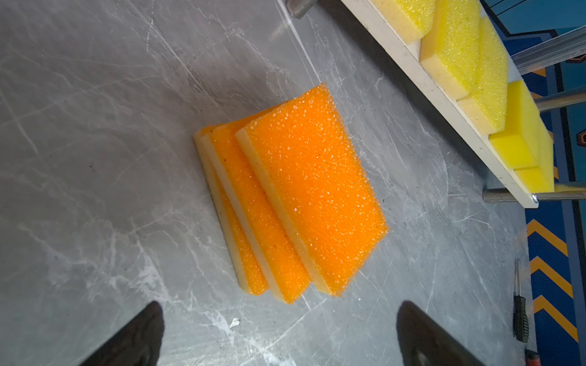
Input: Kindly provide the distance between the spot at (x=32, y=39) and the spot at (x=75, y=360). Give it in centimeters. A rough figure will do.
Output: Close to 17 centimeters.
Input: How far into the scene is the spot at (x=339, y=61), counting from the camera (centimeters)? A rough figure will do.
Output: Roughly 27 centimeters from the viewpoint.
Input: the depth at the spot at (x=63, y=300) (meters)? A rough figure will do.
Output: The depth is 0.13 meters.
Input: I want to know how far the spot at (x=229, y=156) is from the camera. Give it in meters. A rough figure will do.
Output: I'd estimate 0.15 meters.
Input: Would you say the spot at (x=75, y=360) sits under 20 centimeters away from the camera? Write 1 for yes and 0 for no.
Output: 1
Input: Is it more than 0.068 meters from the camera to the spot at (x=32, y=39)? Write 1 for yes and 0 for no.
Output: 1
